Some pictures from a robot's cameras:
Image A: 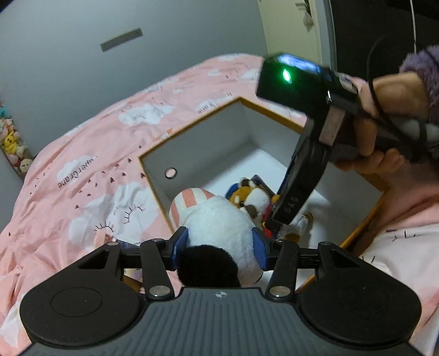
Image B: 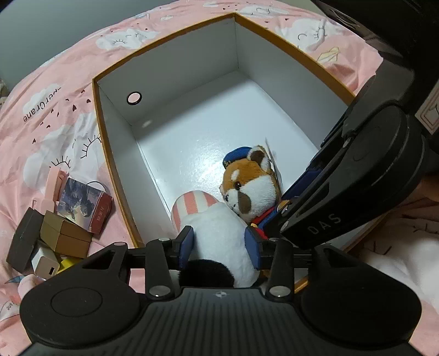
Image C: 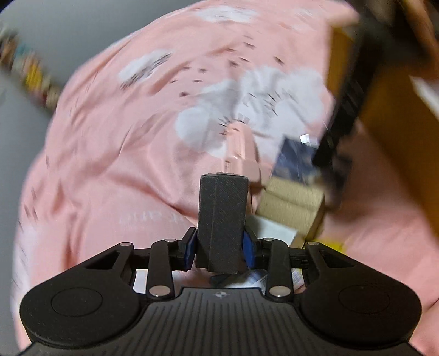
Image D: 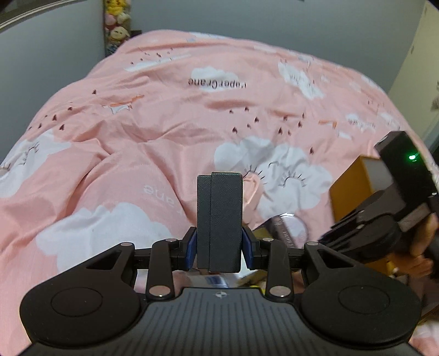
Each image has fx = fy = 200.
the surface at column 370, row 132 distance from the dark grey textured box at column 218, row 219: 74 centimetres
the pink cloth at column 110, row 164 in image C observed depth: 28 centimetres
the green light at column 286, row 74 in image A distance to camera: 12 centimetres
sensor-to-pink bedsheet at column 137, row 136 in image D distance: 34 centimetres
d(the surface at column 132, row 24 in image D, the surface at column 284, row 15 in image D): 145 centimetres
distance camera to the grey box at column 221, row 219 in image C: 14 centimetres
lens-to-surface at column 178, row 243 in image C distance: 12 centimetres
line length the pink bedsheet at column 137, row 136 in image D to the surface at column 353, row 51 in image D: 234 centimetres
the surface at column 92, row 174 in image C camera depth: 28 centimetres
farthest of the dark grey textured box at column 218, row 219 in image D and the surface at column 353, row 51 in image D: The surface at column 353, row 51 in image D
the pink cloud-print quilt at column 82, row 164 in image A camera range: 58 centimetres
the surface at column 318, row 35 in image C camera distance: 30 centimetres
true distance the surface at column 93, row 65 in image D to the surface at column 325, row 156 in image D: 198 centimetres
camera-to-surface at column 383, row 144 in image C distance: 20 centimetres
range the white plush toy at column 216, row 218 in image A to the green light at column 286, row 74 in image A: 12 centimetres
